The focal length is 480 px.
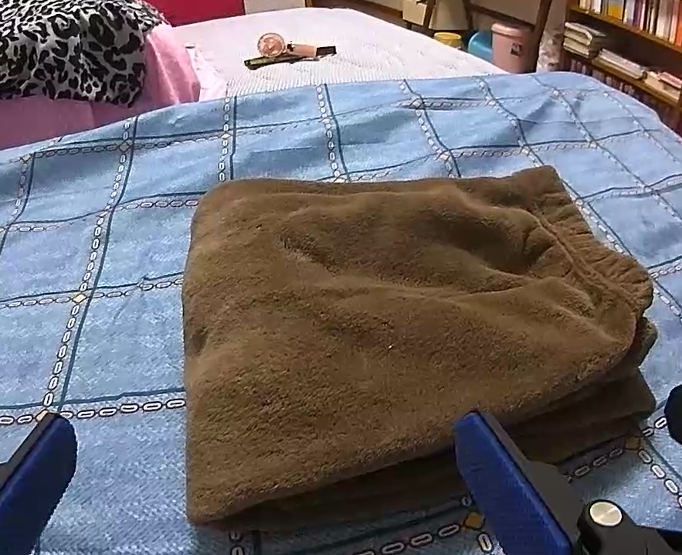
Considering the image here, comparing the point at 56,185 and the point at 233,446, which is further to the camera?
the point at 56,185

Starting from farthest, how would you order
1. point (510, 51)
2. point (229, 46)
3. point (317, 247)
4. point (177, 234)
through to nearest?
point (510, 51) → point (229, 46) → point (177, 234) → point (317, 247)

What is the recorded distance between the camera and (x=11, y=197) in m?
0.481

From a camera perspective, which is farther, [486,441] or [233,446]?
[233,446]

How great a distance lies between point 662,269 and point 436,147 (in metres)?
0.314

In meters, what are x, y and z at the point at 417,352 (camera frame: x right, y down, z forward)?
(0.041, 0.039, 0.249)

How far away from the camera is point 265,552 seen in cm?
22.4

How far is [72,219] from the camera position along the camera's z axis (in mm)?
465

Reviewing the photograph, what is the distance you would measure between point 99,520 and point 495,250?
31.0 cm

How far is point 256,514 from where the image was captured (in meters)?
0.239

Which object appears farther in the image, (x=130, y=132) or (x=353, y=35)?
(x=353, y=35)

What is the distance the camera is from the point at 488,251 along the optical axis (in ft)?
1.051

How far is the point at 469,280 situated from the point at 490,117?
16.60 inches

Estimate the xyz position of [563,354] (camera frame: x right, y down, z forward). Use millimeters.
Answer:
(124, 41, 240)

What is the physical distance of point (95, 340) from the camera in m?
0.337

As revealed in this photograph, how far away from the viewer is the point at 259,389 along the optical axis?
22.7 cm

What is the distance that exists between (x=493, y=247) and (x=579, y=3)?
8.716 ft

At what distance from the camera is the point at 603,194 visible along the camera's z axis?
1.680ft

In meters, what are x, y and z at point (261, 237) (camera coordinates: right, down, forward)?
(-0.049, -0.025, 0.292)

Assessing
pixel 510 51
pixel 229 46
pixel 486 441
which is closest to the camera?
pixel 486 441

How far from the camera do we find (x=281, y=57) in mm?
1500

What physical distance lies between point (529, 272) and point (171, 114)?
0.490 m

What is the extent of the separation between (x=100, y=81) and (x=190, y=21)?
2.603m
